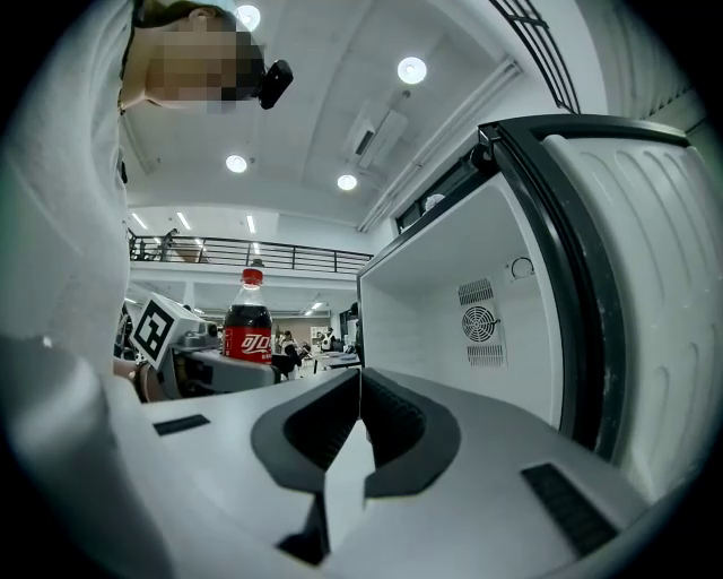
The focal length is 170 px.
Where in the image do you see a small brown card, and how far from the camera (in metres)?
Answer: I can't find the small brown card in this picture.
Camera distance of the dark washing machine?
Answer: I can't spot any dark washing machine.
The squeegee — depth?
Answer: I don't see the squeegee anywhere in the frame.
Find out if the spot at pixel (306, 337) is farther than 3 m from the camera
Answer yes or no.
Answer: yes
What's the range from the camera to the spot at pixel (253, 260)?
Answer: Maybe 3.73 m.
